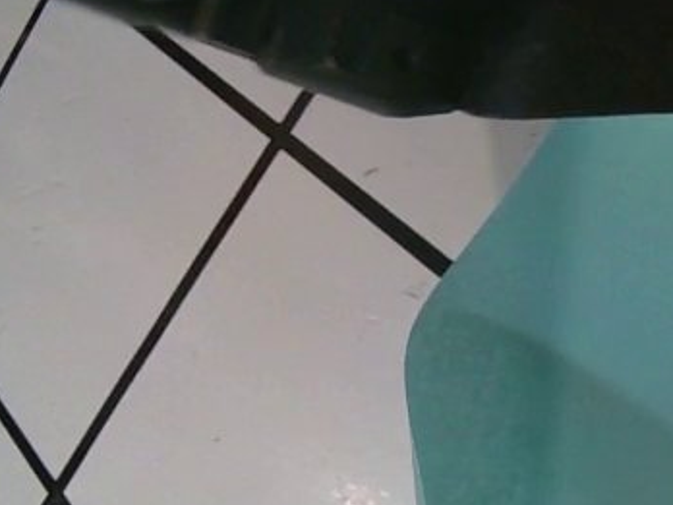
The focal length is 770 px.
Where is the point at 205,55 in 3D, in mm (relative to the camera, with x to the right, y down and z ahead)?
(-30, -45, 185)

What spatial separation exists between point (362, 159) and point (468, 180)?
0.080 ft

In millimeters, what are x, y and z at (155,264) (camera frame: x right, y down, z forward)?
(-41, 3, 181)

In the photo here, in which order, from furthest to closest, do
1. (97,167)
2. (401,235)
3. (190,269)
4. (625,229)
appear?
(97,167) > (190,269) > (401,235) > (625,229)

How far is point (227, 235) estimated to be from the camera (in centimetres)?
17.0

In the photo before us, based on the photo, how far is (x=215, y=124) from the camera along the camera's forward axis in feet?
0.59

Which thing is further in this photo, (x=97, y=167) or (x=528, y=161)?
(x=97, y=167)

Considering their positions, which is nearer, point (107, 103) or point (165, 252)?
point (165, 252)

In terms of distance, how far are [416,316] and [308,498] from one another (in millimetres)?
41

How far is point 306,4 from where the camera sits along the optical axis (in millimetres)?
72

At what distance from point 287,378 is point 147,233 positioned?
2.16 inches

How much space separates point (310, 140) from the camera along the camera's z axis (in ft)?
0.53

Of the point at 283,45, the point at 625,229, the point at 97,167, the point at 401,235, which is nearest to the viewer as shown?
the point at 283,45

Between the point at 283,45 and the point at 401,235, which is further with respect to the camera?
the point at 401,235

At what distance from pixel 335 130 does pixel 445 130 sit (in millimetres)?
25

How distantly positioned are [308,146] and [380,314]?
0.134 ft

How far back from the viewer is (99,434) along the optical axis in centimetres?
18.1

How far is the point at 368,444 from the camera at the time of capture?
0.459 feet

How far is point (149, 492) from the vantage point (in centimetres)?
16.8

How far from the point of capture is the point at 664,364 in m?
0.11

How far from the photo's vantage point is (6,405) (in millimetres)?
202

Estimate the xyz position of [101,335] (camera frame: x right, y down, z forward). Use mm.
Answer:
(-56, 20, 187)

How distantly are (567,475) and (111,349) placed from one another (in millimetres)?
112
